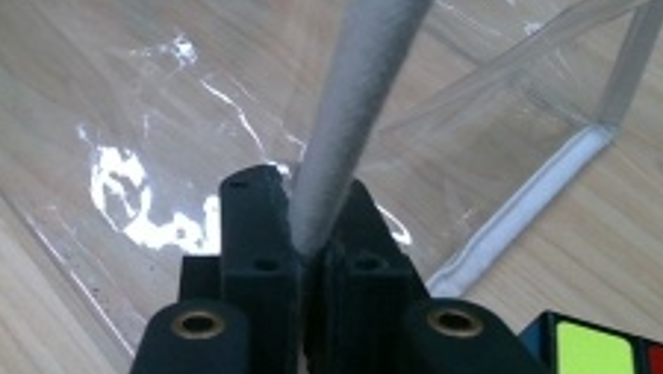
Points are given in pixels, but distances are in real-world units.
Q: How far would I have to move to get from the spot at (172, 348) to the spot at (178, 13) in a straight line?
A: 22.5 centimeters.
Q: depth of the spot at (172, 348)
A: 6.7 centimeters.
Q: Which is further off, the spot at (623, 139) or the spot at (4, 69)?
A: The spot at (623, 139).
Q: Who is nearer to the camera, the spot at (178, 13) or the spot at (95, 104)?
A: The spot at (95, 104).
